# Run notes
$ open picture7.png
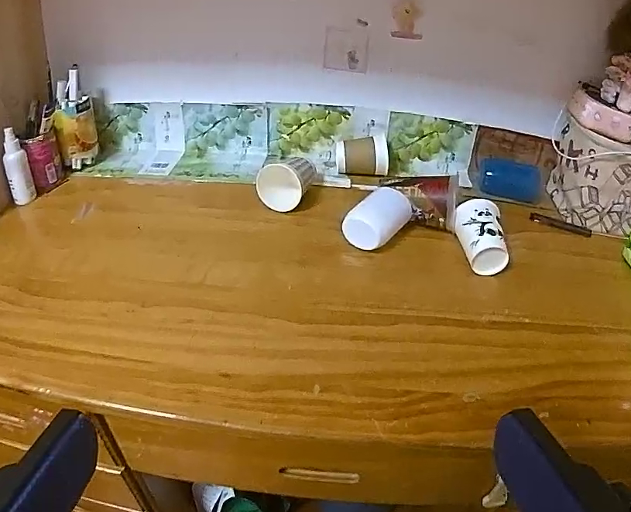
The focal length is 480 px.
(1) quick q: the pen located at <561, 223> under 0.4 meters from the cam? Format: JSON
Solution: {"estimate": false}
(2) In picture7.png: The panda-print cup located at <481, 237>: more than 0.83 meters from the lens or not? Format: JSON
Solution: {"estimate": false}
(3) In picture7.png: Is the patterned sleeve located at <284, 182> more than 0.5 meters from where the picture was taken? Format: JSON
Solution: {"estimate": true}
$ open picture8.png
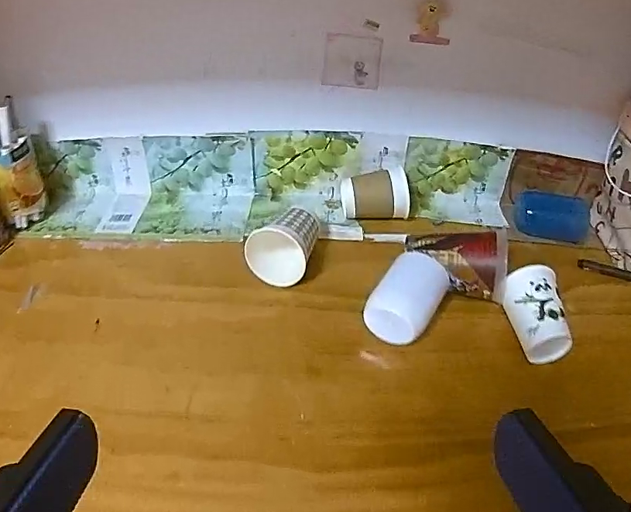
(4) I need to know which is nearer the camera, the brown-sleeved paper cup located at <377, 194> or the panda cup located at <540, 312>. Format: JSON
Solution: {"estimate": "panda cup"}
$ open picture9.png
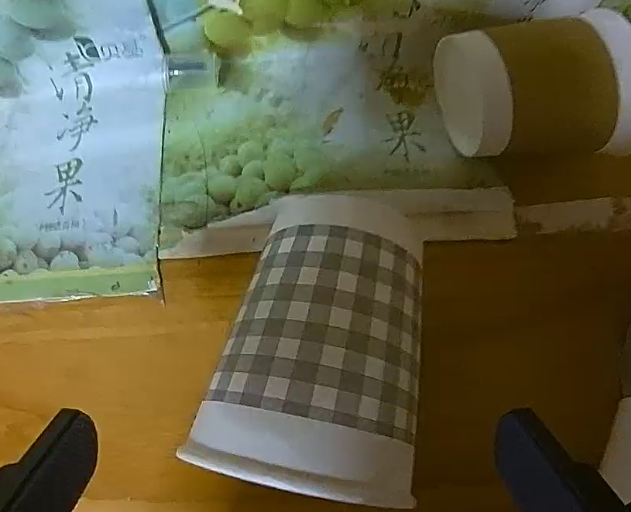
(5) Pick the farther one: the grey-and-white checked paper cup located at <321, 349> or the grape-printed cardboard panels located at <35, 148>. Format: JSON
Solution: {"estimate": "grape-printed cardboard panels"}
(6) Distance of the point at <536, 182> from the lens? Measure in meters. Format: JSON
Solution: {"estimate_m": 0.202}
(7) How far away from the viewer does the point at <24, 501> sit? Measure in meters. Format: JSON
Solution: {"estimate_m": 0.069}
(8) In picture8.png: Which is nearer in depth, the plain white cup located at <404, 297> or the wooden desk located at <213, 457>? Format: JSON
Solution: {"estimate": "wooden desk"}
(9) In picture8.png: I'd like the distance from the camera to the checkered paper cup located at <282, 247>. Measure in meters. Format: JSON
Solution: {"estimate_m": 0.507}
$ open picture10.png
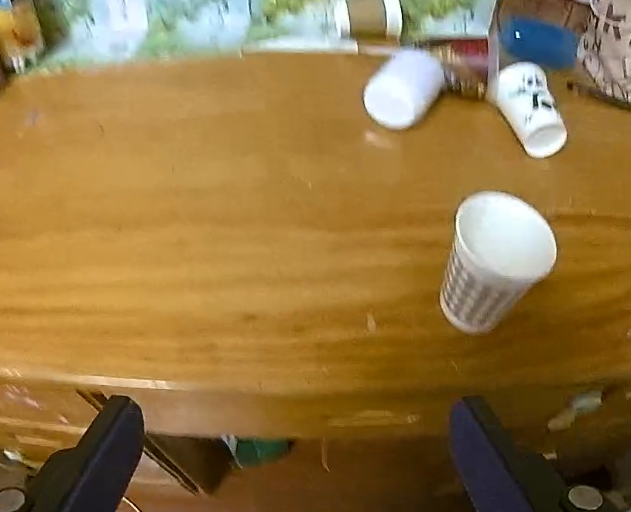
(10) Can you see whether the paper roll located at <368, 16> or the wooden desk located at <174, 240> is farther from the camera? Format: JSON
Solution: {"estimate": "paper roll"}
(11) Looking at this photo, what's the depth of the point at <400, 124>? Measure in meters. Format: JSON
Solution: {"estimate_m": 0.464}
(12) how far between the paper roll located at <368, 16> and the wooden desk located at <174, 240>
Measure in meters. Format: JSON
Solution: {"estimate_m": 0.399}
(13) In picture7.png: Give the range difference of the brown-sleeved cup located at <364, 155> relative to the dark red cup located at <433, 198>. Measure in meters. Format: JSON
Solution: {"estimate_m": 0.126}
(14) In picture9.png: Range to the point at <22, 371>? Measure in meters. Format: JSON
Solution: {"estimate_m": 0.163}
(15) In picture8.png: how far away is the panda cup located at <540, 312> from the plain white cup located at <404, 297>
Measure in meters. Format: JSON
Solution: {"estimate_m": 0.139}
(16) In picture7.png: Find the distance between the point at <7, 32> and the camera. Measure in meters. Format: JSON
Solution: {"estimate_m": 0.587}
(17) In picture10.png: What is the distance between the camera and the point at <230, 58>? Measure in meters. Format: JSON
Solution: {"estimate_m": 0.557}
